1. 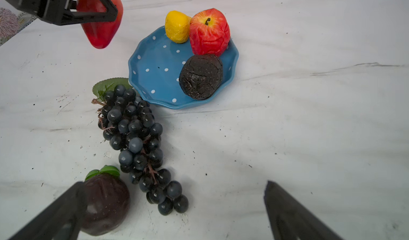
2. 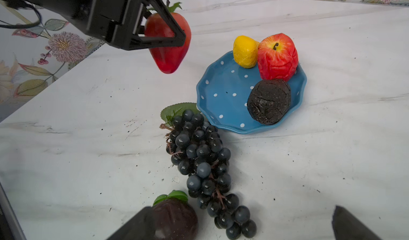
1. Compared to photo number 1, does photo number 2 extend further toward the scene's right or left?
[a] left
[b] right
[a] left
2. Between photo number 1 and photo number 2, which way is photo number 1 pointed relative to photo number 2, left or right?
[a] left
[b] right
[b] right
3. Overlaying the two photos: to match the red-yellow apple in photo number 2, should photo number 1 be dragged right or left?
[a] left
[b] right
[b] right
